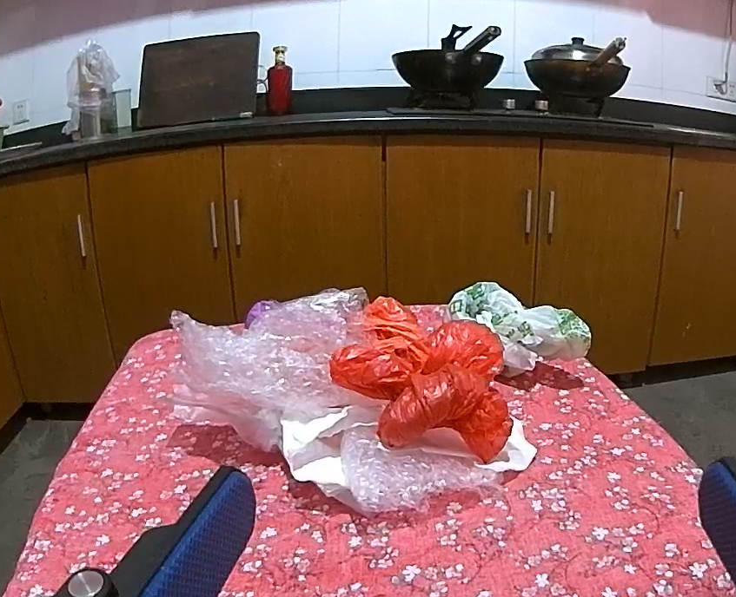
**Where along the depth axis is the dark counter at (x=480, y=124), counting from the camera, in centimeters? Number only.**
121

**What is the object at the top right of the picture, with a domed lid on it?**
A wok

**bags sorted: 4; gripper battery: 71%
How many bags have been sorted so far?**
So far, 4 bags have been sorted.

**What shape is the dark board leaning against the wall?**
The board is roughly rectangular.

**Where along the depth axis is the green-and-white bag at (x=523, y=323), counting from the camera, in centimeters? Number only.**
53

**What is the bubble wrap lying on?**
A flowered cloth

